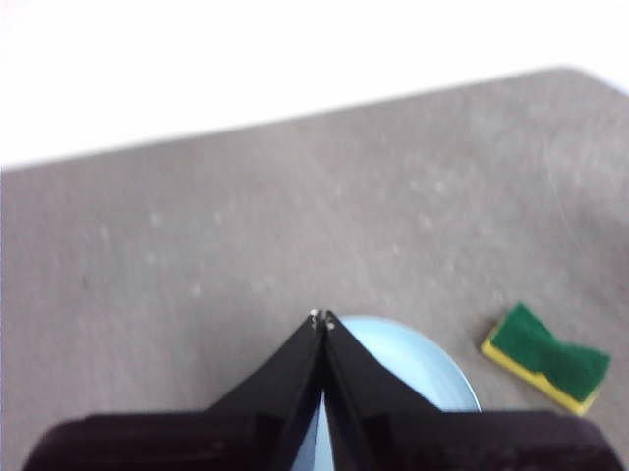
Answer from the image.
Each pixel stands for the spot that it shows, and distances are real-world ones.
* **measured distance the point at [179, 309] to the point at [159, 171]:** 281 millimetres
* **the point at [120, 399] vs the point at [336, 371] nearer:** The point at [336, 371]
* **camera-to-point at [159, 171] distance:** 695 millimetres
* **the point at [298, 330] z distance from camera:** 116 millimetres
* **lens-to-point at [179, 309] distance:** 503 millimetres
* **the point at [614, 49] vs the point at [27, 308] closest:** The point at [27, 308]
